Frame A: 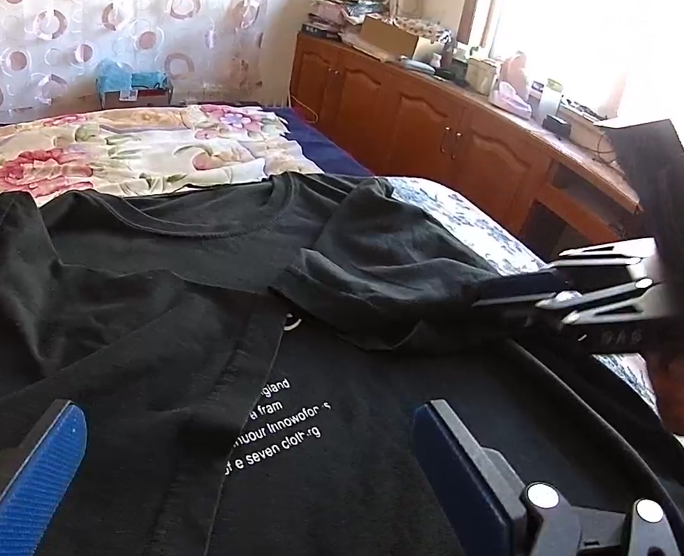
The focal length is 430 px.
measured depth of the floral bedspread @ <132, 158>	978 mm.
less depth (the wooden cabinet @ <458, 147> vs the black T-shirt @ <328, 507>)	The black T-shirt.
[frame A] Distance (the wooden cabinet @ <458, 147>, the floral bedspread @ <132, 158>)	1135 mm.
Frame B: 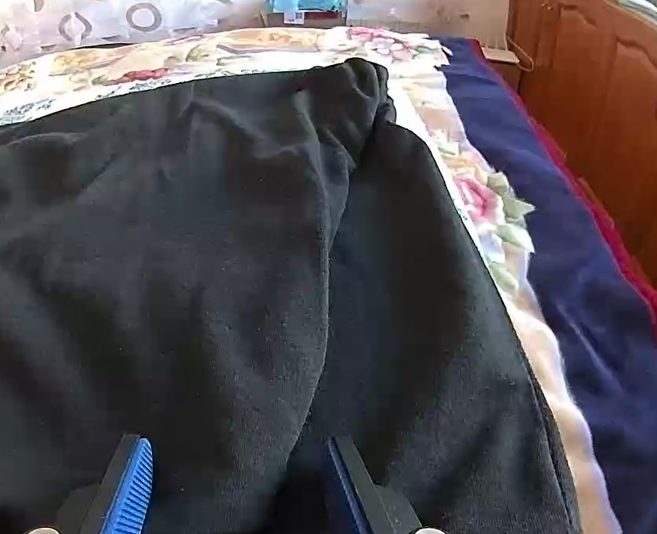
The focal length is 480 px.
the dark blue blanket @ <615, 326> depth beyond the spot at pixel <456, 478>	430 mm.
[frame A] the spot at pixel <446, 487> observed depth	92 mm.
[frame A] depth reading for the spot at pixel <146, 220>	309 mm.
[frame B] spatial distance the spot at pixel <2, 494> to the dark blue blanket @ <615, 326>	646 mm.
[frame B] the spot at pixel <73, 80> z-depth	1142 mm.
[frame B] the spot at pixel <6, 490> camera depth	108 mm.
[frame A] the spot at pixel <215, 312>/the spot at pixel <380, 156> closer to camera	The spot at pixel <215, 312>.
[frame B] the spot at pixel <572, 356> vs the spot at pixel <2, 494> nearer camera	The spot at pixel <2, 494>.
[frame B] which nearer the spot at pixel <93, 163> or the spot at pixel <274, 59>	The spot at pixel <93, 163>.
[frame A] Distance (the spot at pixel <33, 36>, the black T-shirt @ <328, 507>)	2089 mm.
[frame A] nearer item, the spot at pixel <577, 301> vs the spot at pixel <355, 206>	The spot at pixel <577, 301>.
